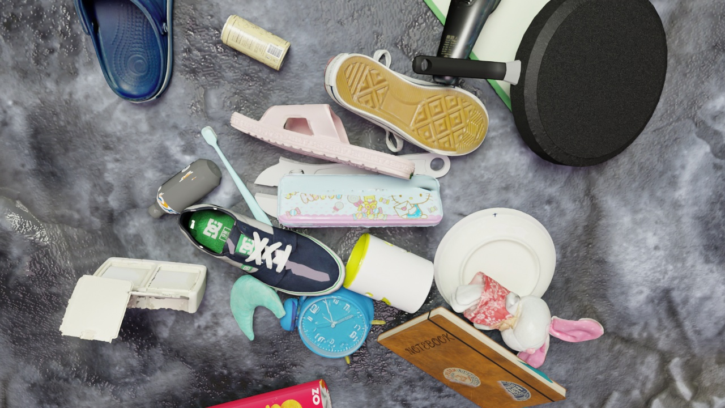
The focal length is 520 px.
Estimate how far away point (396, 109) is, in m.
0.616
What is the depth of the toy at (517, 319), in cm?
72.1
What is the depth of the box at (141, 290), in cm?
67.3
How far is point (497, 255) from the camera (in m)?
0.744
